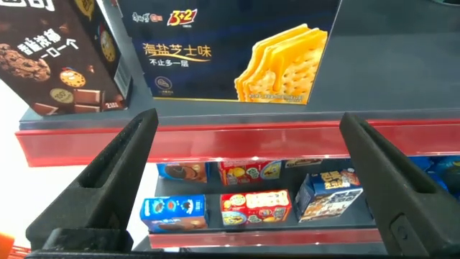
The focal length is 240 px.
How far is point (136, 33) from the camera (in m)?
0.19
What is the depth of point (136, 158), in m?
0.10
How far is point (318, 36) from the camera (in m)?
0.18
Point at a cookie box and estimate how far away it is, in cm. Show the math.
Location: (240, 172)
Endpoints: (220, 173), (280, 168)
Apparent size = sqrt((280 - 220)^2 + (173 - 168)^2) = 60 px
Actual size: about 14.9 cm
Depth = focal length * actual size / apparent size = 240 * 14.9 / 60 = 59.6 cm
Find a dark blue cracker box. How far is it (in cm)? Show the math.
Location: (173, 213)
Endpoints: (140, 215), (205, 212)
Apparent size = sqrt((205 - 140)^2 + (215 - 212)^2) = 65 px
Actual size: about 13.3 cm
Depth = focal length * actual size / apparent size = 240 * 13.3 / 65 = 49.1 cm
